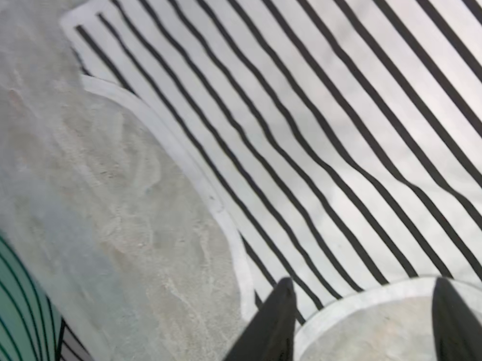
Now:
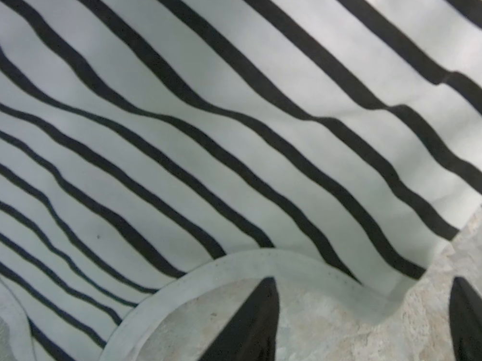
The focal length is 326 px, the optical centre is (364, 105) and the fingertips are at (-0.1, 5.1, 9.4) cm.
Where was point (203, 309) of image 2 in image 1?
[381, 312]
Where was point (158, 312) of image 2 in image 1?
[354, 306]
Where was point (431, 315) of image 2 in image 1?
out of view
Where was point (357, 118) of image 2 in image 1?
out of view
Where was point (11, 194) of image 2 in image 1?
[285, 207]
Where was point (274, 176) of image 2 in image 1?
[466, 235]
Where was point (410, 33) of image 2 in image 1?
out of view
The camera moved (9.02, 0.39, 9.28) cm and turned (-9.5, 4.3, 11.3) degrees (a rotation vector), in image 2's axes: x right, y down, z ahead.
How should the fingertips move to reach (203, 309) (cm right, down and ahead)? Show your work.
Match in image 1: (381, 312)
Lens distortion: small
Without the rotation = (381, 312) rotated by (9.5, -4.3, -11.3) degrees = (388, 238)
Shift in x = 388 − 203 = 185 px
Pixels from centre = 388 − 364 = 24 px
Depth = (focal length × move right − pixels from centre × move ahead) ÷ shift = (326 × 9.02 − 24 × 9.28) ÷ 185 = (2940.52 − 222.72) ÷ 185 = 2717.8 ÷ 185 = 14.7 cm
Right of the camera ≈ -7.3 cm
Down from the camera ≈ 8.6 cm
From the fingertips = (right, down, depth) − fingertips = (-7.3, 8.6, 14.7) − (-0.1, 5.1, 9.4) = (-7.2, 3.5, 5.3) cm
Would the fingertips close on that exact spot? no
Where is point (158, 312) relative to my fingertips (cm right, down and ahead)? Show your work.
Match in image 1: (354, 306)
Lens distortion: small
Without the rotation = (354, 306) rotated by (9.5, -4.3, -11.3) degrees = (363, 239)
Shift in x = 363 − 158 = 205 px
Pixels from centre = 363 − 364 = -1 px
Depth = (focal length × move right − pixels from centre × move ahead) ÷ shift = (326 × 9.02 − (-1) × 9.28) ÷ 205 = (2940.52 − (-9.28)) ÷ 205 = 2949.8 ÷ 205 = 14.4 cm
Right of the camera ≈ -9.1 cm
Down from the camera ≈ 8.6 cm
From the fingertips = (right, down, depth) − fingertips = (-9.1, 8.6, 14.4) − (-0.1, 5.1, 9.4) = (-9.0, 3.5, 5.0) cm
Would the fingertips close on that exact spot? no
